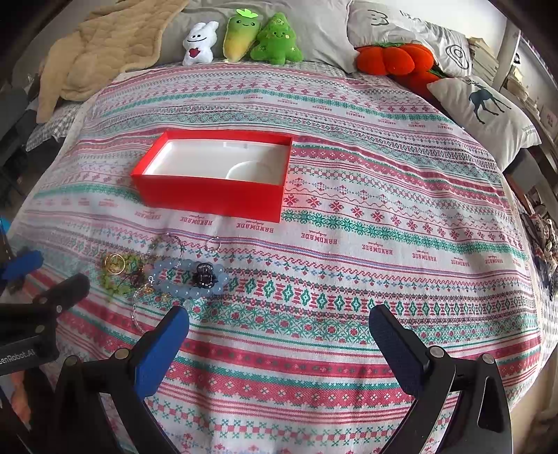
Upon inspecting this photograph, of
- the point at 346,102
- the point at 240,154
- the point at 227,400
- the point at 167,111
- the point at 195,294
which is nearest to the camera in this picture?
the point at 227,400

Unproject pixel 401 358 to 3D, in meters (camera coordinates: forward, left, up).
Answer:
(0.069, -0.050, -0.046)

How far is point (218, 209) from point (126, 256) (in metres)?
0.13

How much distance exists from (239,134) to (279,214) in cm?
11.8

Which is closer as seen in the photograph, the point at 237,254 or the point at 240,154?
the point at 237,254

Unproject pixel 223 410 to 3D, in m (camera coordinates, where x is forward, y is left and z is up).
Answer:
(0.135, 0.046, -0.136)

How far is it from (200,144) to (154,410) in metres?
0.30

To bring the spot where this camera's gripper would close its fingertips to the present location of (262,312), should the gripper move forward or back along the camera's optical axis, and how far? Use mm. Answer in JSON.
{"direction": "forward", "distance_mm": 58}

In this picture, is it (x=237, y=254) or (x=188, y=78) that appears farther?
(x=188, y=78)

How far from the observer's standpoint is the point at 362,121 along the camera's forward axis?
36.4 cm

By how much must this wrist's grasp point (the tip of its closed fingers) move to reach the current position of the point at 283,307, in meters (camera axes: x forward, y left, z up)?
(0.064, -0.003, -0.021)

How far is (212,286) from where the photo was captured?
20.0 cm

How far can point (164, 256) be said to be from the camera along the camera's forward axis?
211 mm

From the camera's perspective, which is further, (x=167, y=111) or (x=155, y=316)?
(x=167, y=111)

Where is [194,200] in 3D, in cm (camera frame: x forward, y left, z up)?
(22.4, 9.5, 4.9)

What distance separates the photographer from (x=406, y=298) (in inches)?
8.10

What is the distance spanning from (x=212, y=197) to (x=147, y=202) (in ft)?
0.33

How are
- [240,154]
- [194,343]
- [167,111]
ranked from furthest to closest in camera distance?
[167,111] > [240,154] > [194,343]

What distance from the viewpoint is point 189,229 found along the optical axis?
0.757 feet

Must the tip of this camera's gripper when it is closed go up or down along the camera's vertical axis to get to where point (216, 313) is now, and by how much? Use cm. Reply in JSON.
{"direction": "down", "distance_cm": 2.6}

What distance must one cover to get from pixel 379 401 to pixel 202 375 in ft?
0.54

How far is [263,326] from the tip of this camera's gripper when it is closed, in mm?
62

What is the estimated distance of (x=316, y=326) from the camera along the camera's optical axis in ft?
0.61

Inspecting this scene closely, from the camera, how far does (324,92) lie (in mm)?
379

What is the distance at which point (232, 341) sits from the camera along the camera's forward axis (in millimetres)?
167

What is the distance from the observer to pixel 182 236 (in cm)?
22.4

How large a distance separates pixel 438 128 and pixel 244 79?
0.45 metres
